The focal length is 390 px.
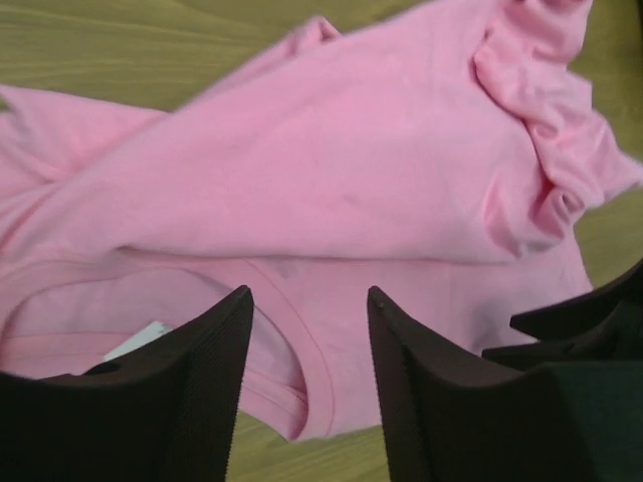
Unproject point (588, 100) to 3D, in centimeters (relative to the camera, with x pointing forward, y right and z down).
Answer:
(37.6, 25.5, -14.0)

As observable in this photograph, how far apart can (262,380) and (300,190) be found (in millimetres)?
119

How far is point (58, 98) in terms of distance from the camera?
0.203 meters

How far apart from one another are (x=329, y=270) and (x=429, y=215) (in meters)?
0.095

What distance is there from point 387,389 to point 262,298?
14.4cm

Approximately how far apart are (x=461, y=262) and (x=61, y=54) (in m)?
0.294

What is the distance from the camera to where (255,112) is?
23.2 cm

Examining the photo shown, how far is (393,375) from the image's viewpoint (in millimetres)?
100

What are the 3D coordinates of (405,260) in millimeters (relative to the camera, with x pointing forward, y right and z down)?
(291, 60, 11)

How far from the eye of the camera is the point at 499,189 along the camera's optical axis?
33.6 centimetres

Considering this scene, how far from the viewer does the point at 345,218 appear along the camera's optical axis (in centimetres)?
25.8

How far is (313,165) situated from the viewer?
24.7 cm

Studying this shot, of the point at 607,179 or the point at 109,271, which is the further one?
the point at 607,179

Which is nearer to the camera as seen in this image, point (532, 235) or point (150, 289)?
point (150, 289)

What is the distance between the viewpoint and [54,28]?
0.204 m

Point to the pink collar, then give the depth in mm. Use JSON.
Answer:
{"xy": [316, 373], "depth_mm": 256}

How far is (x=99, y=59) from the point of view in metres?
0.212

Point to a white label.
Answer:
(136, 341)
